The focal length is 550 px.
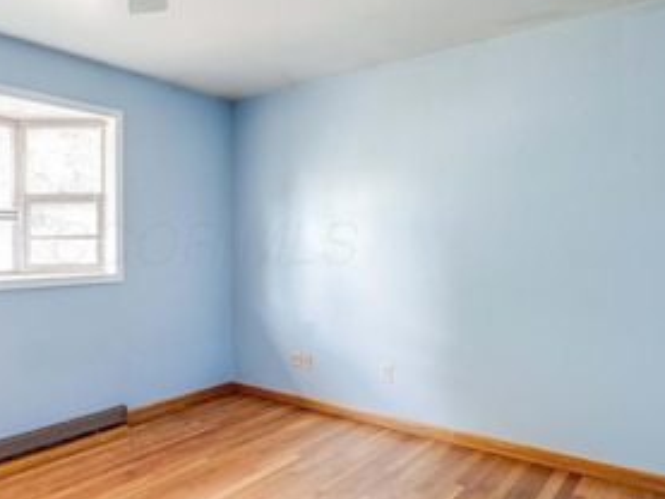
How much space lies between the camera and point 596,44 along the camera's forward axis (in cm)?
330

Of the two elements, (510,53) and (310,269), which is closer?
(510,53)

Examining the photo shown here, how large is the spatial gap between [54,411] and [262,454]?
1.31 metres

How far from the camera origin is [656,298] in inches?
127

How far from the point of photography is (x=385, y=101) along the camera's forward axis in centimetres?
390

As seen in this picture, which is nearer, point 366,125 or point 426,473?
point 426,473

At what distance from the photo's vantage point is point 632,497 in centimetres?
311

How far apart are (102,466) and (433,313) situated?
7.29 feet

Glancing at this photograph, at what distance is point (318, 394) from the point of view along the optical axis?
165 inches

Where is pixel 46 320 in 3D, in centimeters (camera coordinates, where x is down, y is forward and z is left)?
(44, 310, 179)

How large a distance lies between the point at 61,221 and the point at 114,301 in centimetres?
66

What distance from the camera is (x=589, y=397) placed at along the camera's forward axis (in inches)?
132

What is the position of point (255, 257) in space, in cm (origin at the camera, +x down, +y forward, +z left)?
(7, 448, 69)

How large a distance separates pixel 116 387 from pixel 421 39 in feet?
9.71

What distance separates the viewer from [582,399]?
3.38 metres

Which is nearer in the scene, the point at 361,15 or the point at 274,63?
the point at 361,15

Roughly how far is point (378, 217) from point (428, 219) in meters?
0.35

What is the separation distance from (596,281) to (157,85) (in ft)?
9.95

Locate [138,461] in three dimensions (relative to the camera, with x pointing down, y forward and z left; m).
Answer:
(1.21, 2.97, 1.13)

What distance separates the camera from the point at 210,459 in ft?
10.1

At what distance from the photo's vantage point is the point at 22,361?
9.68 ft
